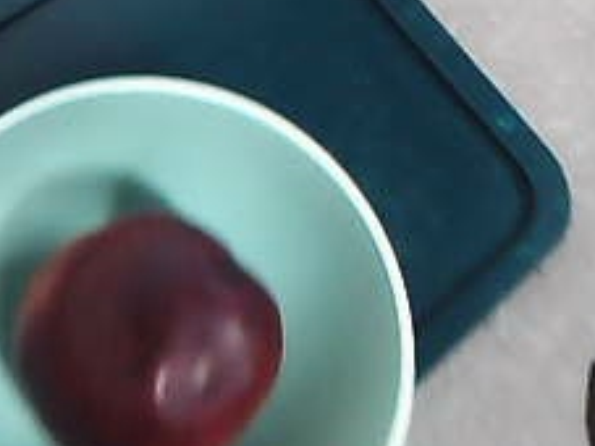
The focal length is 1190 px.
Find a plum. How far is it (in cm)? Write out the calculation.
Location: (153, 350)
Opposite edges: (53, 256), (236, 440)
Size in pixels = sqrt((236 - 53)^2 + (440 - 256)^2) = 260 px
Physical size ≈ 6.0 cm
Distance from the camera = focal length * physical size / size in pixels = 1190 * 6.0 / 260 = 27.5 cm
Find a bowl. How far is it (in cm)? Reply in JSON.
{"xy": [328, 237], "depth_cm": 30.1}
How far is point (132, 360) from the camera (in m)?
0.26
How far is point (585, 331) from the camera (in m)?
0.36
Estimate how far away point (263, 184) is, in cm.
30.8
